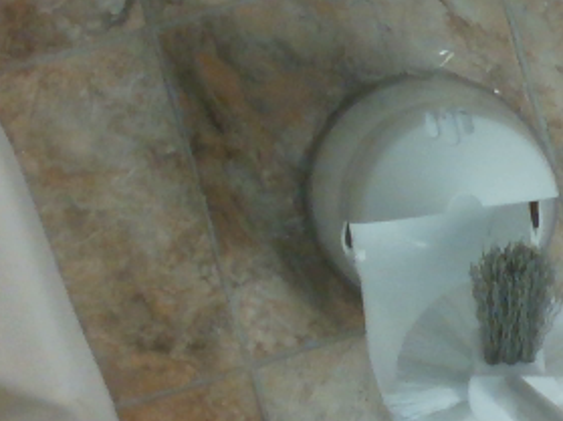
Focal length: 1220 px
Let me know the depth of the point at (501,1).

~61.9 centimetres

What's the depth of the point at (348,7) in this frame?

~62.5 centimetres

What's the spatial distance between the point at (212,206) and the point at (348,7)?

~12.4 centimetres

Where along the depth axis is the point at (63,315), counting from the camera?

~63.0 centimetres

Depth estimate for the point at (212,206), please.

~63.2 centimetres

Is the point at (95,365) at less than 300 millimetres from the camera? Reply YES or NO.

NO

